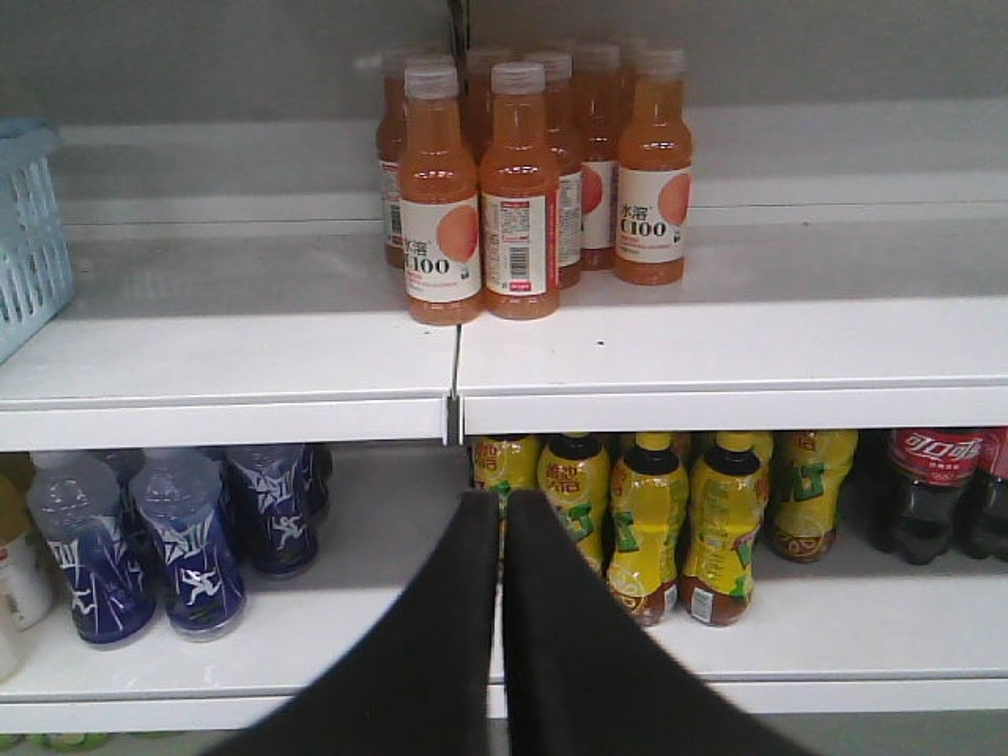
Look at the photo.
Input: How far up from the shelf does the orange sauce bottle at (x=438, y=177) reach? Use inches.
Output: 7.6
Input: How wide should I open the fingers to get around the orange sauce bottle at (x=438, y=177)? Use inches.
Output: 2.2
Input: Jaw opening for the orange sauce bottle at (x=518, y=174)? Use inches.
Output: 2.4
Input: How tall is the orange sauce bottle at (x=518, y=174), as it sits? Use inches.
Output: 7.5
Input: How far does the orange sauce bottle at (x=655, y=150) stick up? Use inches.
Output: 7.4
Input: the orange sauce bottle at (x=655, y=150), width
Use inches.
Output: 2.4
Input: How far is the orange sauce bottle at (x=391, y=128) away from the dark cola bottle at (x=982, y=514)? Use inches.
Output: 26.7
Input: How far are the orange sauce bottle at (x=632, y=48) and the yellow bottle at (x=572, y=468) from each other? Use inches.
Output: 14.6
